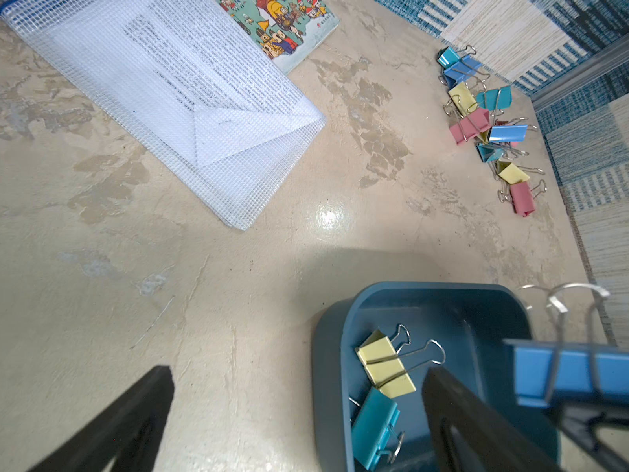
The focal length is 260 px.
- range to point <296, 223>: 10.2 in
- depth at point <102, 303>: 6.8 in
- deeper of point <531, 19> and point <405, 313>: point <531, 19>
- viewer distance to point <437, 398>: 3.6 in
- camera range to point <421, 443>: 10.3 in
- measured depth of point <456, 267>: 14.2 in
